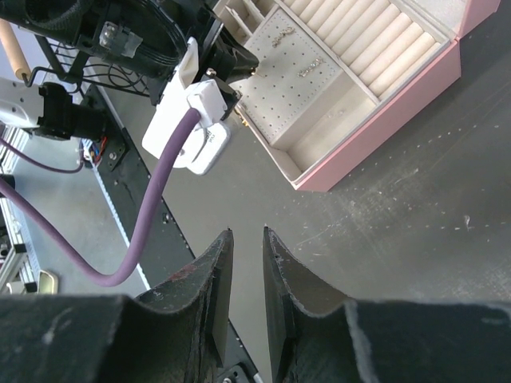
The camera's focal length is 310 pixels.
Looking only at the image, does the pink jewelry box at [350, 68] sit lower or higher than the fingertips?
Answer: higher
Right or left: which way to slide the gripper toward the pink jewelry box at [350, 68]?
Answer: right
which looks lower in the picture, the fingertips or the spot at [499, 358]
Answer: the spot at [499, 358]
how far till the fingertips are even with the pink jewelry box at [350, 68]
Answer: 0.186 metres
